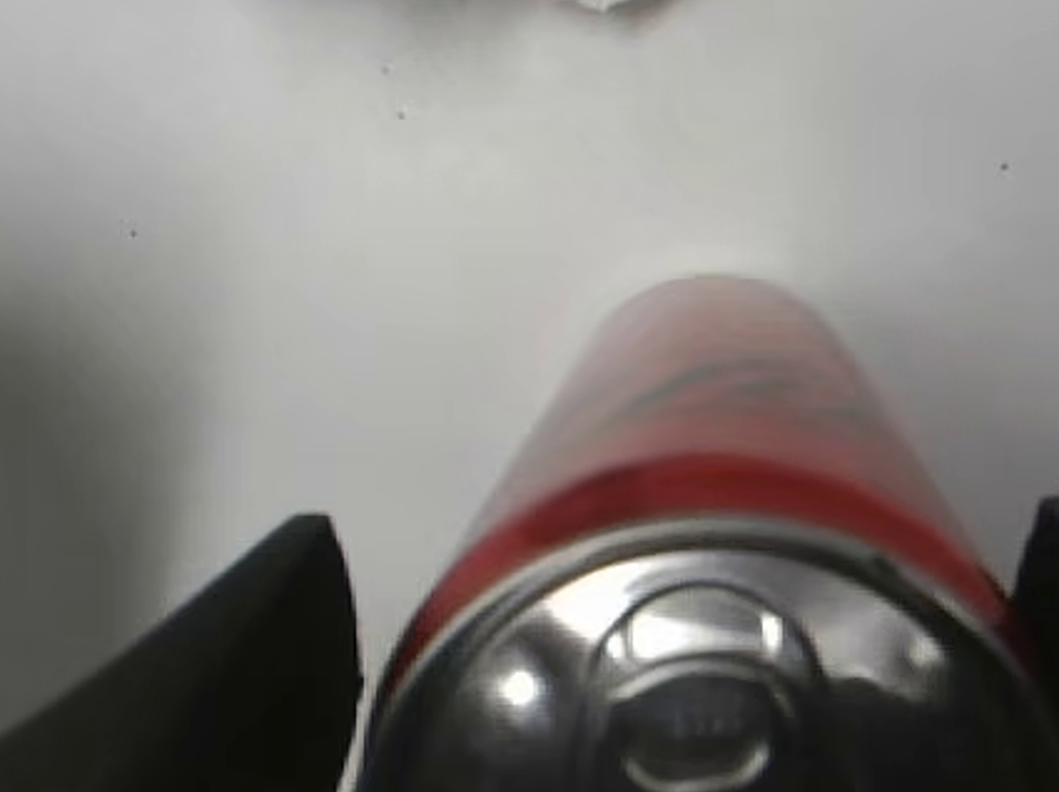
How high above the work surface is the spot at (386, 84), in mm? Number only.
0
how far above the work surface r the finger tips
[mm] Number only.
110
